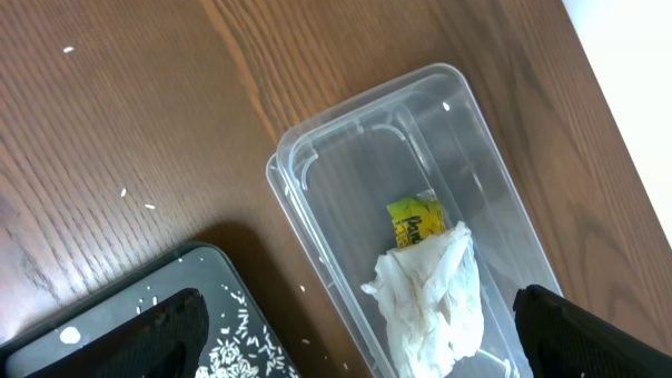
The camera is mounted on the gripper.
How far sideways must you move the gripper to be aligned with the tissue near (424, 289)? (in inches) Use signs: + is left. -2.2
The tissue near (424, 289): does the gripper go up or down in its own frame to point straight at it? down
